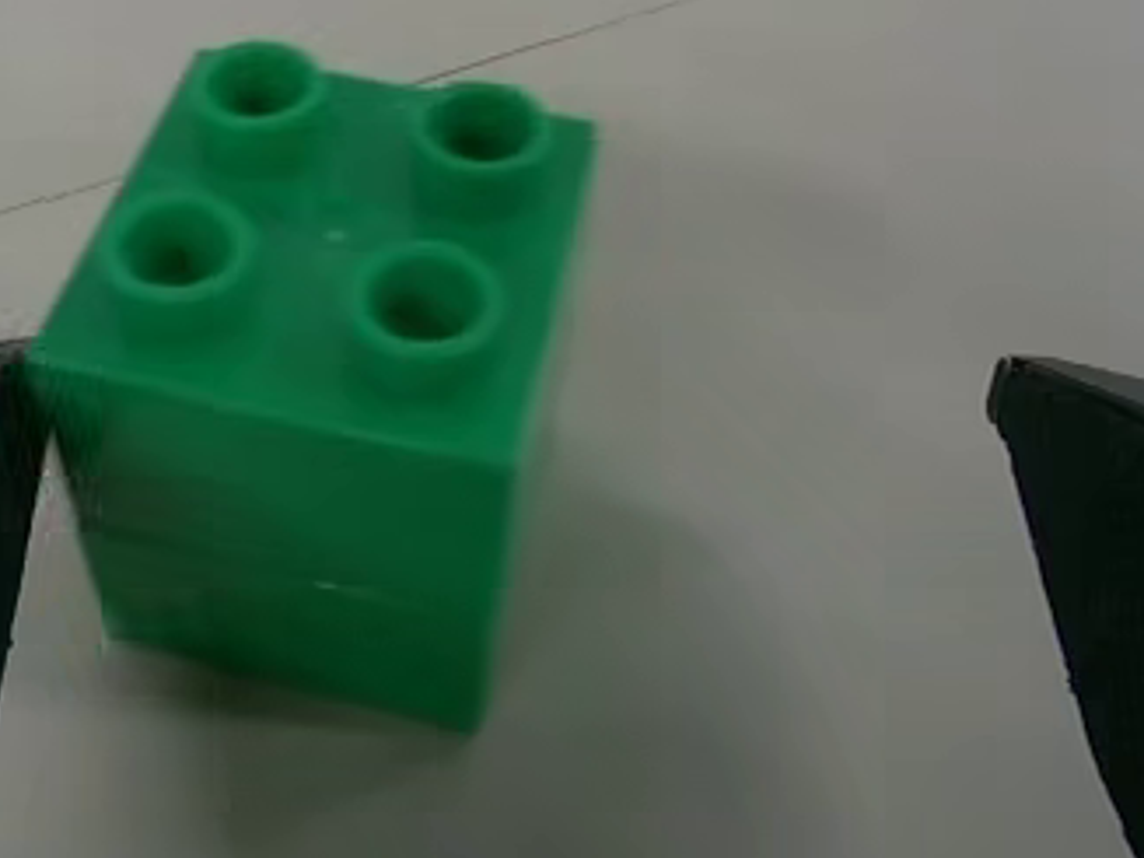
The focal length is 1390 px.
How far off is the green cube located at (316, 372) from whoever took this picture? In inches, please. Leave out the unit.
3.6

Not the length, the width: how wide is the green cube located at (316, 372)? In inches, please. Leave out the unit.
1.3

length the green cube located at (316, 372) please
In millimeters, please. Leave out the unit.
50

